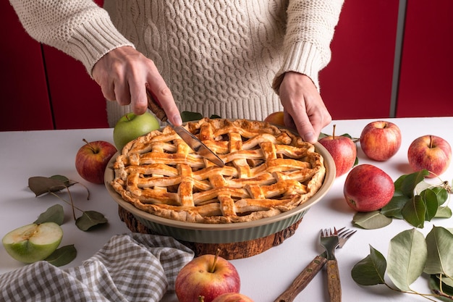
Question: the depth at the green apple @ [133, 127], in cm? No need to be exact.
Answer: 105 cm.

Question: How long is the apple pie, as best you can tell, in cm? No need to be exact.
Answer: My estimate is 26 cm.

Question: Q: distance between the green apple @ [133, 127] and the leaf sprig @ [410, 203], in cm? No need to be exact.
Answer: 39 cm or so.

